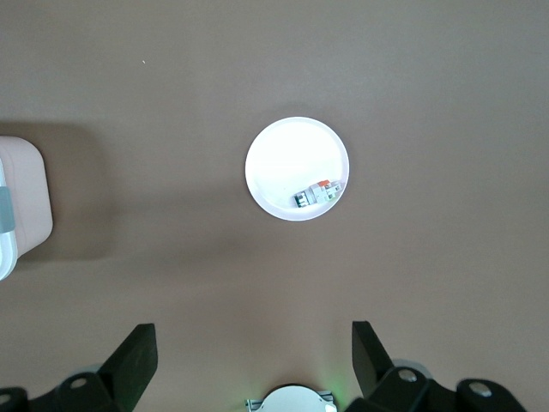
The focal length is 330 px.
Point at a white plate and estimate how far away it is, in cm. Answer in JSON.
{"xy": [280, 162], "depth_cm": 59.9}
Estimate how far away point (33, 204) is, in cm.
55.4
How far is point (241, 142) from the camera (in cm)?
59.5
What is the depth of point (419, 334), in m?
0.690
